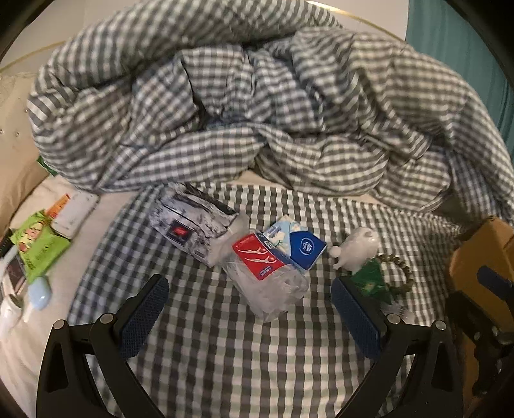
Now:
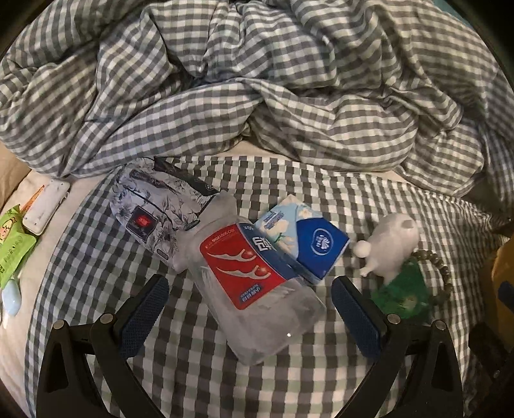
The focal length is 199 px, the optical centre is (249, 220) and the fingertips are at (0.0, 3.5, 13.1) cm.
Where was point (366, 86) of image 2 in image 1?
[346, 129]
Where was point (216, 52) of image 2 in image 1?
[232, 99]
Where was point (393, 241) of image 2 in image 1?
[358, 246]
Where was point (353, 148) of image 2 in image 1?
[333, 179]
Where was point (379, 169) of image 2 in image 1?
[354, 194]
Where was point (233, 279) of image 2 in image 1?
[255, 264]
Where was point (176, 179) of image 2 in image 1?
[205, 202]
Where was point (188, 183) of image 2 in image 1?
[214, 205]
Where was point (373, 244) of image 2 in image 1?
[343, 248]
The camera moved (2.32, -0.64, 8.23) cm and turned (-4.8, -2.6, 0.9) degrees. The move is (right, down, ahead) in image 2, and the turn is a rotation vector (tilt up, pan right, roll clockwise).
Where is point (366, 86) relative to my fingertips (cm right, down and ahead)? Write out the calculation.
In image 1: (346, 129)
Lens distortion: too large to triangulate
Depth ≈ 17.9 cm
Right of the camera ≈ 15.1 cm
Down from the camera ≈ -17.3 cm
From the fingertips = (right, down, depth) − fingertips = (15.1, -17.3, 17.9) − (0.0, 3.5, 13.1) = (15.1, -20.8, 4.8) cm
Is that point where the fingertips would close? no
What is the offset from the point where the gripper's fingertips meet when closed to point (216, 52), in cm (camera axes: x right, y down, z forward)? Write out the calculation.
In image 1: (232, 99)
Lens distortion: too large to triangulate
Depth ≈ 18.0 cm
Right of the camera ≈ -4.1 cm
Down from the camera ≈ -21.1 cm
From the fingertips = (right, down, depth) − fingertips = (-4.1, -21.1, 18.0) − (0.0, 3.5, 13.1) = (-4.1, -24.6, 4.9) cm
Is that point where the fingertips would close? no
